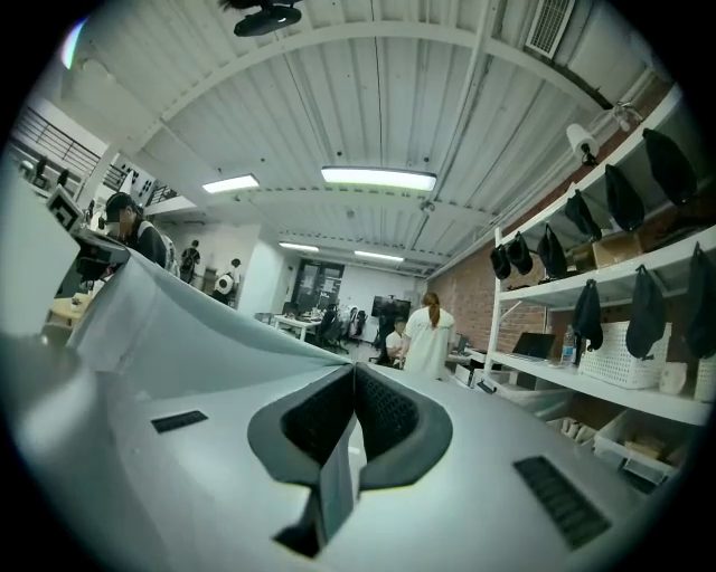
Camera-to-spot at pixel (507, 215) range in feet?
5.1 feet
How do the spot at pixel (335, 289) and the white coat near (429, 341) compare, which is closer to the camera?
The white coat near (429, 341)
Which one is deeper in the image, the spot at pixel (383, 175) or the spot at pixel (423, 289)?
The spot at pixel (423, 289)
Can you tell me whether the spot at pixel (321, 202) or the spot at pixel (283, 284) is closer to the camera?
The spot at pixel (321, 202)
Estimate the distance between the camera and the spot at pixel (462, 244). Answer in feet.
10.4 feet
